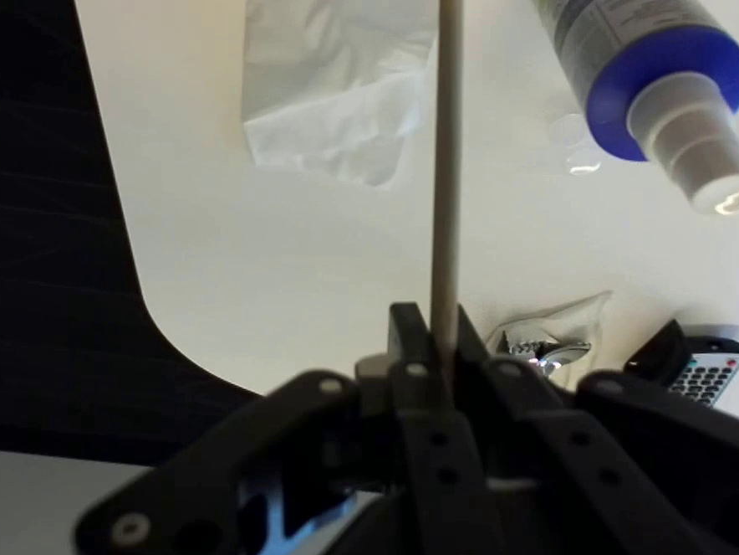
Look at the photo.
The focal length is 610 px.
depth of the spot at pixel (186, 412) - 216.1 cm
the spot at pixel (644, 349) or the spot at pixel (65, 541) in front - the spot at pixel (644, 349)
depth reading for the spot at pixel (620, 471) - 9.4 cm
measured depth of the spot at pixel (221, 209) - 43.5 cm
